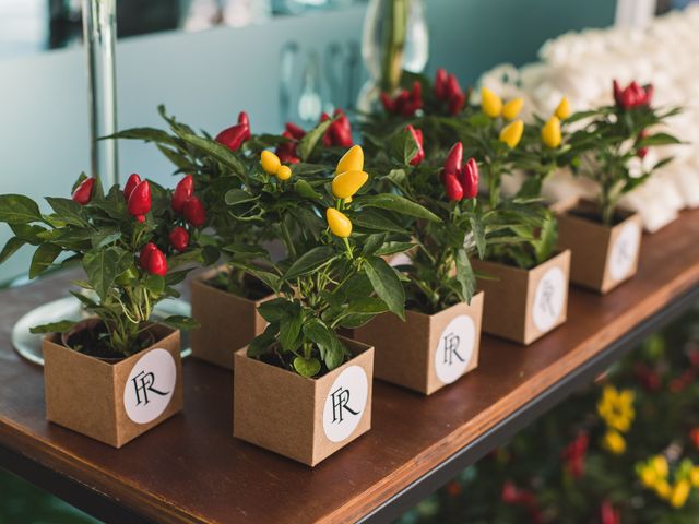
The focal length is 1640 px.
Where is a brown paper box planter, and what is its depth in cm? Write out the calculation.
Position in the image: (114, 389)
Endpoints: (46, 395), (181, 382)
Size in pixels = sqrt((181 - 46)^2 + (395 - 382)^2) = 136 px
Actual size: about 9.8 cm
Distance = focal length * actual size / size in pixels = 1640 * 9.8 / 136 = 118.2 cm
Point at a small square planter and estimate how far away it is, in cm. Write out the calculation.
Position in the image: (303, 405)
Endpoints: (233, 412), (370, 400)
Size in pixels = sqrt((370 - 233)^2 + (412 - 400)^2) = 138 px
Actual size: about 9.9 cm
Distance = focal length * actual size / size in pixels = 1640 * 9.9 / 138 = 117.7 cm
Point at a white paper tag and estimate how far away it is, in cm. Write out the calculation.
Position in the image: (150, 386)
Endpoints: (137, 423), (164, 349)
Size in pixels = sqrt((164 - 137)^2 + (423 - 349)^2) = 79 px
Actual size: about 5.7 cm
Distance = focal length * actual size / size in pixels = 1640 * 5.7 / 79 = 118.3 cm
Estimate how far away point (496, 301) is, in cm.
138.6
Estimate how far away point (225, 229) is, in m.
1.237
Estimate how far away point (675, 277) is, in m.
1.567
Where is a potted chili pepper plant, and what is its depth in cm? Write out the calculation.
Position in the image: (319, 304)
Endpoints: (288, 456), (358, 146)
Size in pixels = sqrt((358 - 288)^2 + (456 - 146)^2) = 318 px
Actual size: about 22.5 cm
Distance = focal length * actual size / size in pixels = 1640 * 22.5 / 318 = 116.0 cm
